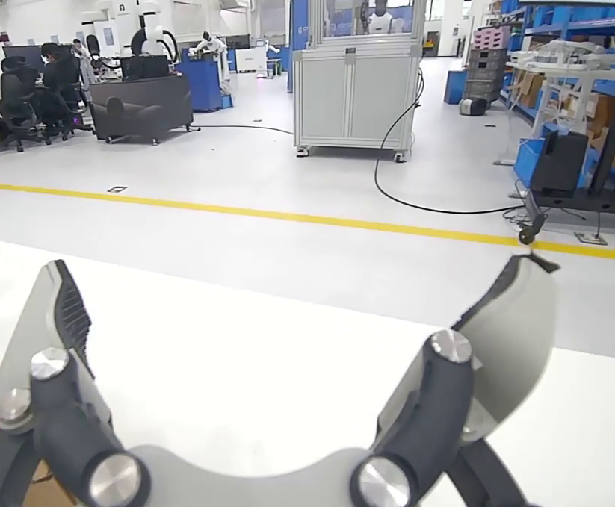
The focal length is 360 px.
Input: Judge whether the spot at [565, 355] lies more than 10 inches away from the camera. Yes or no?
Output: yes
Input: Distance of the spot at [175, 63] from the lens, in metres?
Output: 3.864 metres
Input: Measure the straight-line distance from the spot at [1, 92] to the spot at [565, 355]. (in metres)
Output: 5.039 metres
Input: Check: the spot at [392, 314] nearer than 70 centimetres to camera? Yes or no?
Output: no
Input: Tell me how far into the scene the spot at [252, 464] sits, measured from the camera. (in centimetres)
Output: 29.0 centimetres
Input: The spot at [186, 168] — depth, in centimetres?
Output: 288.1 centimetres
